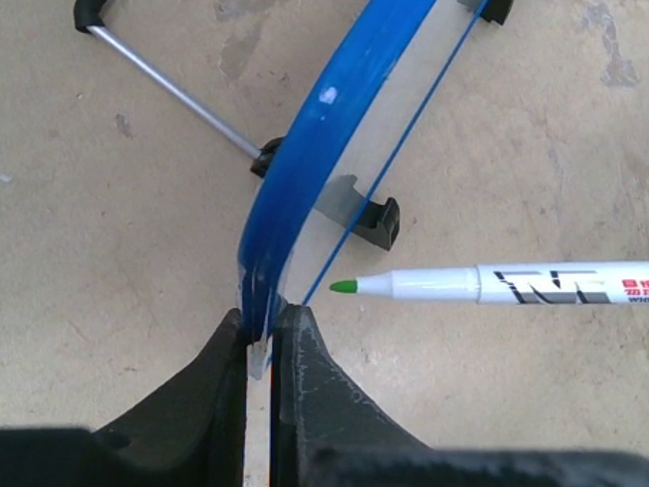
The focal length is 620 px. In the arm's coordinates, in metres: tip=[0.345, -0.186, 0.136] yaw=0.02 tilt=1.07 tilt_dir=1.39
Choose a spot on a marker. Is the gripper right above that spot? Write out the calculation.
Marker: at (615, 281)
Spot straight below the gripper: (187, 325)
Gap right in the image ≈ 0.078 m
Gap up in the image ≈ 0.009 m
Image right, in the arm's axes = (cos(yaw), sin(yaw)) = (cos(0.02), sin(0.02)) = (1.000, 0.020)
Image up, in the arm's axes = (-sin(yaw), cos(yaw)) = (-0.020, 1.000)
Move = gap right * image right + gap up * image up = 0.078 * (1.000, 0.020) + 0.009 * (-0.020, 1.000) = (0.078, 0.011) m
Goal = tip + move = (0.345, -0.186) + (0.078, 0.011) = (0.423, -0.175) m
Length of the move = sqrt(0.078^2 + 0.011^2) = 0.079 m
Lined up (within 0.02 m)? 0.079 >= 0.02, so no
